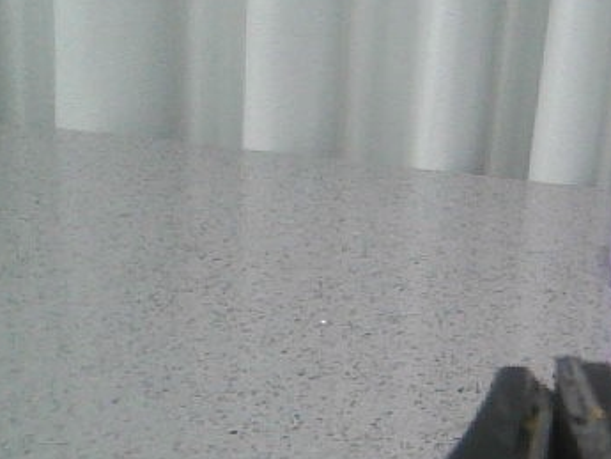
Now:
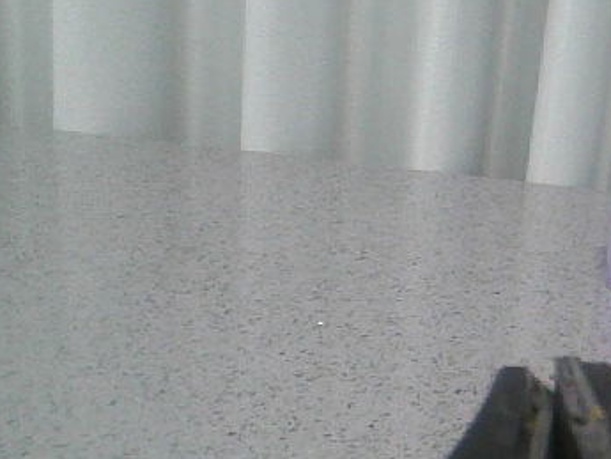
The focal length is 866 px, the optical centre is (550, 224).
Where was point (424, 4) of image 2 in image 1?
[426, 3]
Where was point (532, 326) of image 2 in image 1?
[534, 325]
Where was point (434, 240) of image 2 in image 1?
[436, 239]
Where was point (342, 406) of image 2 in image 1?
[345, 405]
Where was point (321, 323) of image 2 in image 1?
[323, 321]
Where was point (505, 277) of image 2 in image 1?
[507, 276]
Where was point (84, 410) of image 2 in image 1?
[86, 408]
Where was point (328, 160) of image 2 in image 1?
[330, 159]
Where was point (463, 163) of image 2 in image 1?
[464, 162]
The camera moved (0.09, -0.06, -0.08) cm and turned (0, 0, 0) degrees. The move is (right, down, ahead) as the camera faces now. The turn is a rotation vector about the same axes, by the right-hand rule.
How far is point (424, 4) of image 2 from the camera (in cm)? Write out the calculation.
Same point in image 1: (426, 3)
Lens distortion: small
With the camera's turn undone = (426, 3) rotated by (0, 0, 0) degrees = (426, 3)
Shift in x = 426 − 424 = 2 px, too small to triangulate
Depth ≈ 68.0 cm
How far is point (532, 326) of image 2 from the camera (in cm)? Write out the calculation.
Same point in image 1: (534, 325)
Lens distortion: small
With the camera's turn undone = (534, 325) rotated by (0, 0, 0) degrees = (534, 325)
Shift in x = 534 − 532 = 2 px, too small to triangulate
Depth ≈ 43.2 cm
